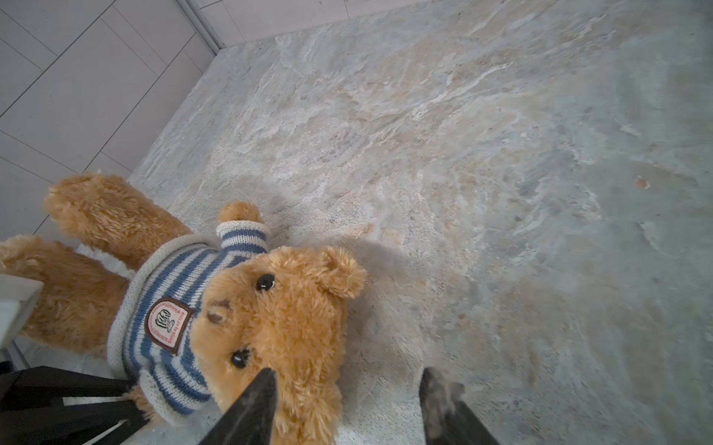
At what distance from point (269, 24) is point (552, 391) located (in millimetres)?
749

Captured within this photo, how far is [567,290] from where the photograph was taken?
0.183 metres

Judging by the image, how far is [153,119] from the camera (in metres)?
0.603

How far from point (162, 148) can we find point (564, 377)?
0.695 meters

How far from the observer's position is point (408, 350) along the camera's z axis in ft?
0.672

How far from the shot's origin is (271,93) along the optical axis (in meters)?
0.459

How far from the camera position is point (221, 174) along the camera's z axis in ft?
1.335

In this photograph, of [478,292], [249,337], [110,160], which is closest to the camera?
[249,337]

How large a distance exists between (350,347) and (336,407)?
6.5 centimetres

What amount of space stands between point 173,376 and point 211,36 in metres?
0.779

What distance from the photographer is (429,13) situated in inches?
15.07

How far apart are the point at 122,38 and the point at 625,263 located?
0.867 m

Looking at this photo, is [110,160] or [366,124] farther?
[110,160]

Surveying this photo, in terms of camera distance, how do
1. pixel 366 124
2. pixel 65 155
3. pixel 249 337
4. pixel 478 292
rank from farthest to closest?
pixel 65 155 > pixel 366 124 > pixel 478 292 > pixel 249 337

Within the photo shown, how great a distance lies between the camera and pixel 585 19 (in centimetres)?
27.5

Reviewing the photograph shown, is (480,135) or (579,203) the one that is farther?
(480,135)

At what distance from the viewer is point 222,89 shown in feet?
1.776

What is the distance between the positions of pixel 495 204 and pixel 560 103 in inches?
4.81

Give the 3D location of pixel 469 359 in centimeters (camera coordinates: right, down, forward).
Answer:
(9.5, 8.4, 18.8)

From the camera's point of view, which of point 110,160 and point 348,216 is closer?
point 348,216

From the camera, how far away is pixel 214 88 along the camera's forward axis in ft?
1.839

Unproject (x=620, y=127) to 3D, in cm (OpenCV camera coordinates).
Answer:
(23.9, -9.1, 21.6)

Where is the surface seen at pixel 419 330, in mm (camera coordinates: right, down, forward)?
(64, 71, 208)
